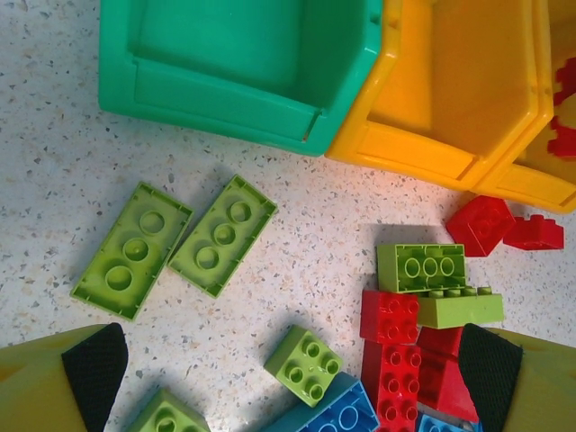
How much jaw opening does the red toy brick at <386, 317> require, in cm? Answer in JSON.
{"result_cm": 3.7}
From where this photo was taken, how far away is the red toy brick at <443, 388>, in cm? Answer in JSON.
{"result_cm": 22.2}
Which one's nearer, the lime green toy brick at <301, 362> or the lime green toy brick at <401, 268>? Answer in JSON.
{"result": "lime green toy brick at <301, 362>"}
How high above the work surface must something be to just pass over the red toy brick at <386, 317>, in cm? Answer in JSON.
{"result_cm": 2.3}
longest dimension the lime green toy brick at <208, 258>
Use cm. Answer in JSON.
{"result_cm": 6.3}
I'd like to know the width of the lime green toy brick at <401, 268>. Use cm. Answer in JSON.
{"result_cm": 3.3}
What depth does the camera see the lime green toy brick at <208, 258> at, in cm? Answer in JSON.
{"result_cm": 19.4}
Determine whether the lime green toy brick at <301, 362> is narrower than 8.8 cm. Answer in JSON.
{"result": true}
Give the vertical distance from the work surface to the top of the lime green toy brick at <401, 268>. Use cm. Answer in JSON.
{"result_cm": 2.3}
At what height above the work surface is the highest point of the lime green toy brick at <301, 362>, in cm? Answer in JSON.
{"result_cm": 2.4}
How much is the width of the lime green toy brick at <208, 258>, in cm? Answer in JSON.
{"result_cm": 3.1}
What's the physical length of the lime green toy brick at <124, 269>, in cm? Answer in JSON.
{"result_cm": 6.3}
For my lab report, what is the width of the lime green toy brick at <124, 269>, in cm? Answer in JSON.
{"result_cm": 3.1}
